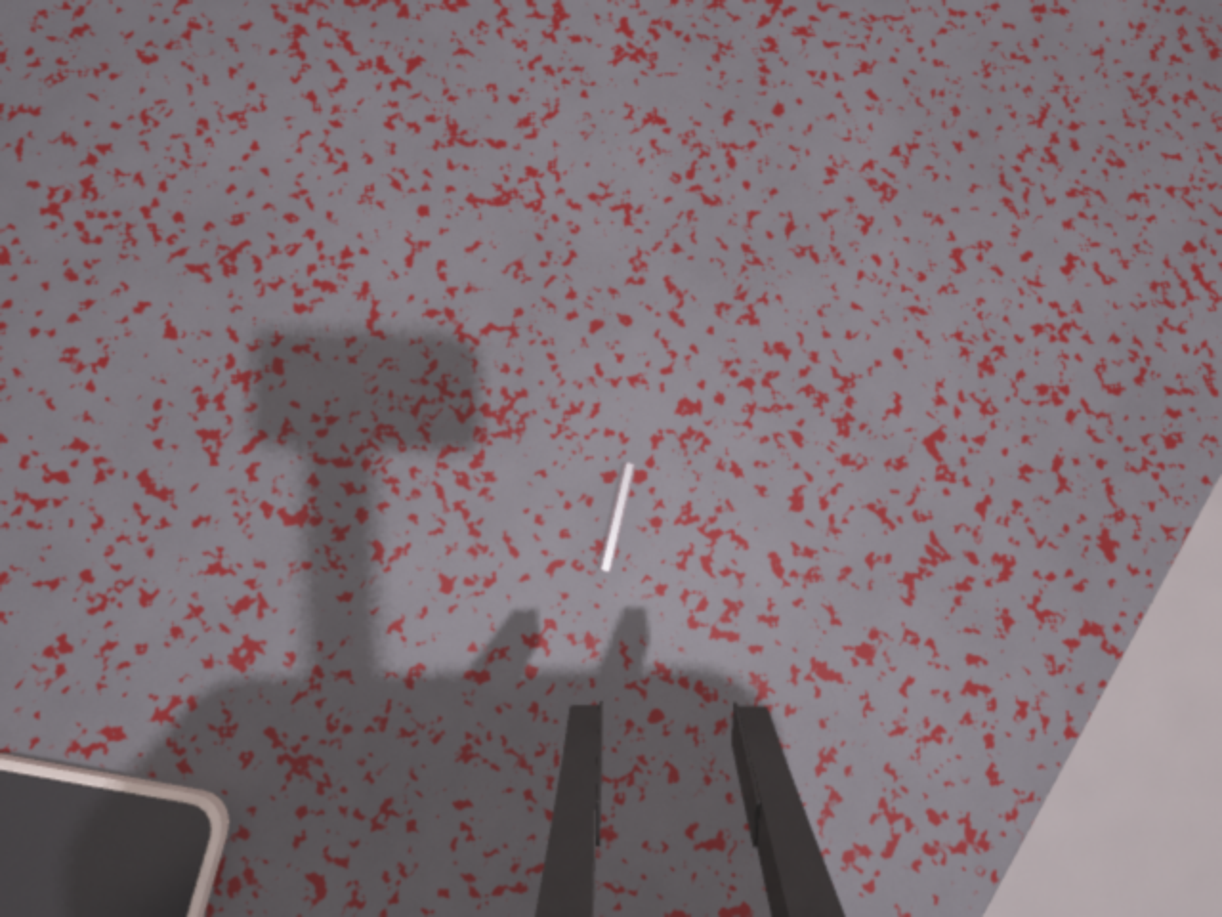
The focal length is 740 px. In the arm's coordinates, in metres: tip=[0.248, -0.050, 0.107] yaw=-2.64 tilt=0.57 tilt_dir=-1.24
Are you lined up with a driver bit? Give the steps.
Driver bit: at (617, 518)
Where the gripper would land: (616, 685)
Error right in the image ≈ 0.001 m
Error up in the image ≈ 0.051 m
Image right, in the arm's axes = (cos(yaw), sin(yaw)) = (cos(-2.64), sin(-2.64)) = (-0.877, -0.481)
Image up, in the arm's axes = (-sin(yaw), cos(yaw)) = (0.481, -0.877)
Move = error right × image right + error up × image up = 0.001 × (-0.877, -0.481) + 0.051 × (0.481, -0.877) = (0.024, -0.045) m
Goal = tip + move = (0.248, -0.050) + (0.024, -0.045) = (0.272, -0.095) m
Distance to move = √(0.024² + (-0.045)²) = 0.051 m
Lined up (within 0.02 m)? 0.051 ≥ 0.02, so no
